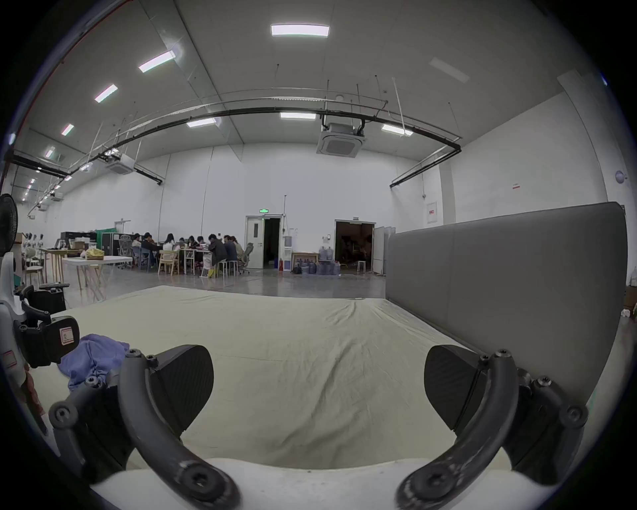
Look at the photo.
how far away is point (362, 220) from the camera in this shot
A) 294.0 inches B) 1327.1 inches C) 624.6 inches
A

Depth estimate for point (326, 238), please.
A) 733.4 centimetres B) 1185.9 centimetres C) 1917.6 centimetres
A

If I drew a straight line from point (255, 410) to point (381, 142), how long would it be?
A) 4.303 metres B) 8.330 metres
B

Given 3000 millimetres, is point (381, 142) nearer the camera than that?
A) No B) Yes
A

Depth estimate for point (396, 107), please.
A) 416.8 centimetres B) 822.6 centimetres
A

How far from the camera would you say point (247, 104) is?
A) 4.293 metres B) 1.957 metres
A

